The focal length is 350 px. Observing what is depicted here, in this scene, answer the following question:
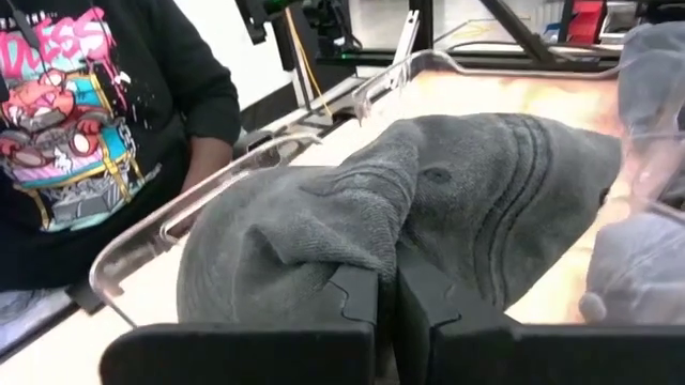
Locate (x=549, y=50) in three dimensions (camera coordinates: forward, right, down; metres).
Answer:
(0.510, 0.306, -0.215)

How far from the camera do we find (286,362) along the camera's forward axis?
0.114 feet

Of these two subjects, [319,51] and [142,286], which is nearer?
[142,286]

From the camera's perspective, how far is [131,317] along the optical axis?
28.7 cm

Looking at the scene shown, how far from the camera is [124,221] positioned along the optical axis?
624 millimetres

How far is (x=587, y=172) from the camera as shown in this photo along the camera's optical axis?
0.114m

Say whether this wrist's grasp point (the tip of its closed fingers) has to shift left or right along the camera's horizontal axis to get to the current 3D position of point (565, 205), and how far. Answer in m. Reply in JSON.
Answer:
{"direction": "right", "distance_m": 0.063}

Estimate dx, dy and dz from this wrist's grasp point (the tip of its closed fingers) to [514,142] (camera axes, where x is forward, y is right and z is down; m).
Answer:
(0.000, 0.044, -0.035)

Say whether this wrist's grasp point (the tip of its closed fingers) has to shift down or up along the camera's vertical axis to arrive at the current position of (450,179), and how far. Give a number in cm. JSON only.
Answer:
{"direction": "up", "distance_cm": 2.3}

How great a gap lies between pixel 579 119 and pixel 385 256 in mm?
484

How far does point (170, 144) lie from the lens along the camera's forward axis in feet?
2.166

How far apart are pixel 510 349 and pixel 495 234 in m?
0.082

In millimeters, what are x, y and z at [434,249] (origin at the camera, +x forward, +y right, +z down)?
(108, 28, 17)

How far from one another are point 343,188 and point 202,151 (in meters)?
0.628

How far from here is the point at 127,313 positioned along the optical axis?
29.1 centimetres

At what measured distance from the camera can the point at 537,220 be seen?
0.114 meters

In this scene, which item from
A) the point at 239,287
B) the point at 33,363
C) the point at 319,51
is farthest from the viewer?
the point at 319,51

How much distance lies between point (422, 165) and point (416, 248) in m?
0.026

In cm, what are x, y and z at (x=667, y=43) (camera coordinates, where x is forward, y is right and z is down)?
(33.4, 31.5, -14.8)

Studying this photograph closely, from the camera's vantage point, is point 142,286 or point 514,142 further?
point 142,286

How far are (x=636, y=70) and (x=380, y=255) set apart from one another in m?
0.421

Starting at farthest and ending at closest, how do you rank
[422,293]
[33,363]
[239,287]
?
[33,363] → [239,287] → [422,293]

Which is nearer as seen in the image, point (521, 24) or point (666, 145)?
point (666, 145)

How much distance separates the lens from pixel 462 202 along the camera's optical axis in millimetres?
107

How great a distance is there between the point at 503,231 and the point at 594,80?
52.2 centimetres

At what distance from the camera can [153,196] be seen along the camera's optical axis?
65.3 centimetres

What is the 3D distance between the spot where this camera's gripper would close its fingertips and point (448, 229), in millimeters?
24
